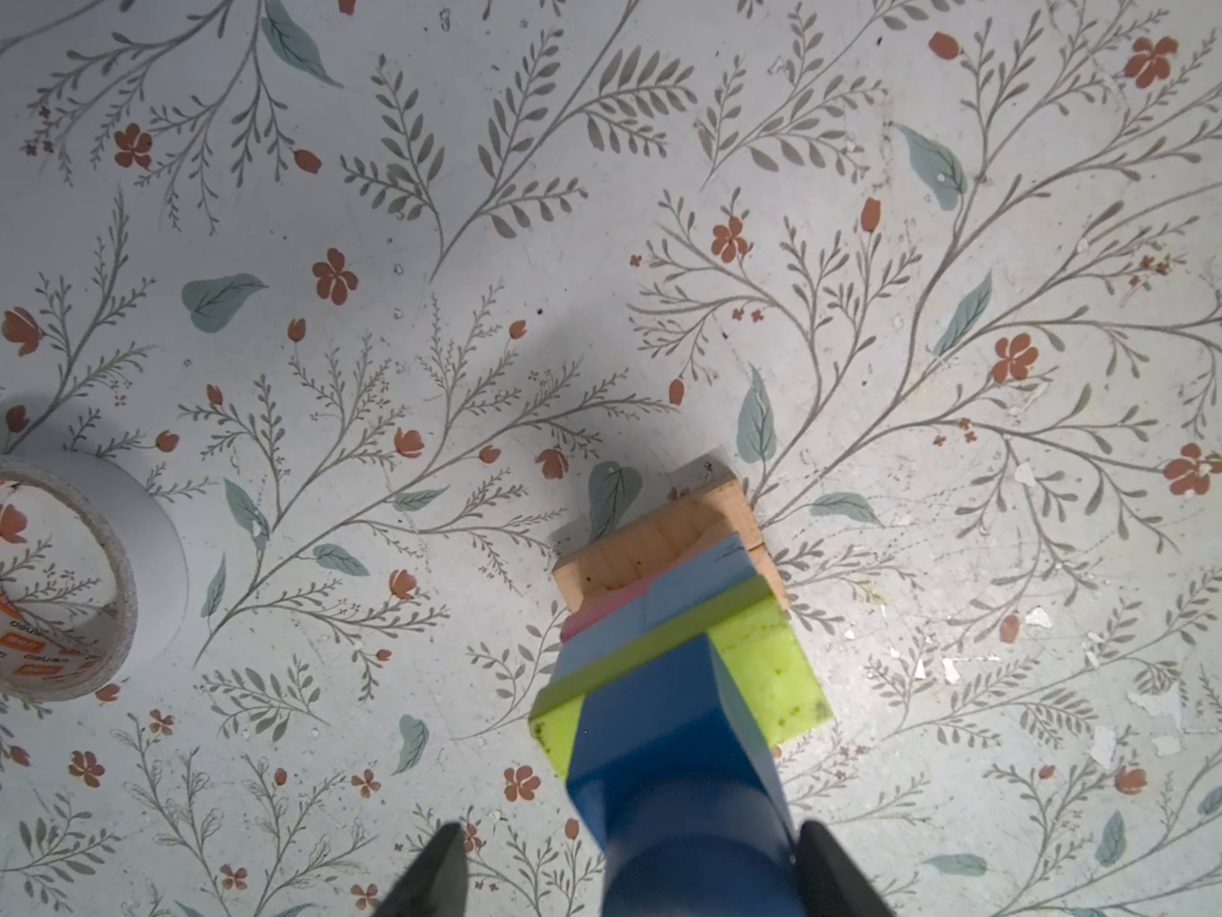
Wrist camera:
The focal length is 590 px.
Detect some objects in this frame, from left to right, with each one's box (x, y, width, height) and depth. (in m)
- lime green block: [530, 576, 302, 202]; 0.124 m
- wooden block: [554, 478, 236, 133]; 0.214 m
- light blue block: [554, 535, 203, 143]; 0.146 m
- blue rectangular block: [567, 636, 225, 211]; 0.100 m

